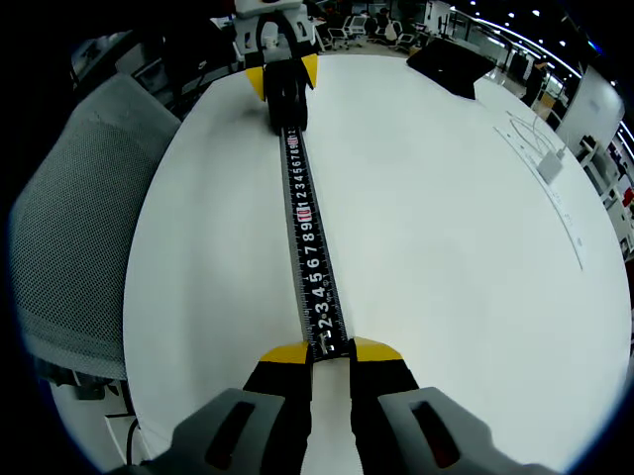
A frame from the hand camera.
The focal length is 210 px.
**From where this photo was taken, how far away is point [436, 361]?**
4.5 in

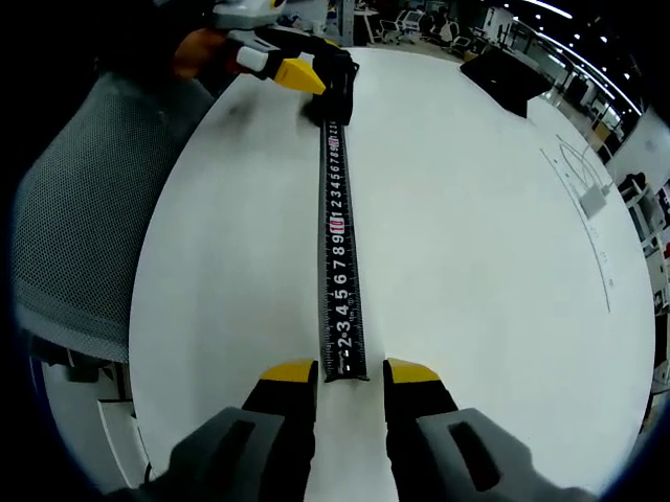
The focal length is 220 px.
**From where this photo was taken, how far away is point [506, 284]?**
5.9 in

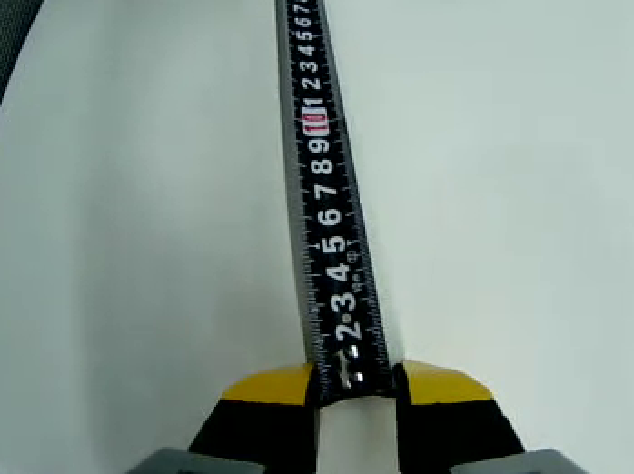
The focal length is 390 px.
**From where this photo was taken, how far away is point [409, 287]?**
5.5 in

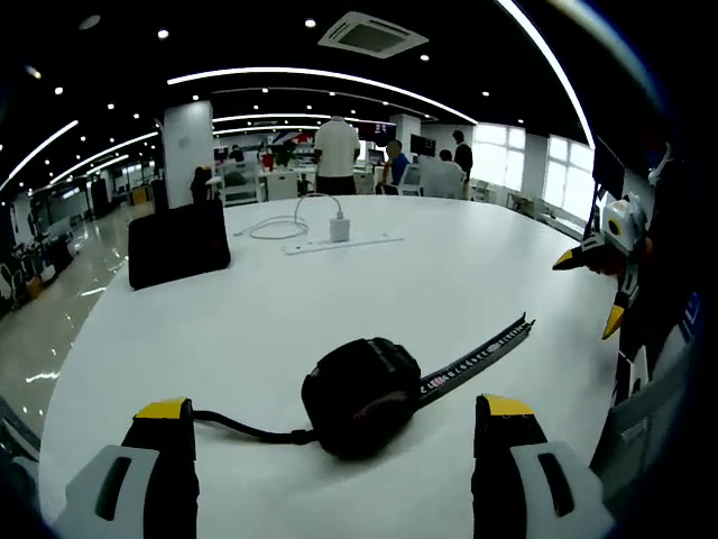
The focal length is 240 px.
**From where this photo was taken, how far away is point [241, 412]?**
7.1 in

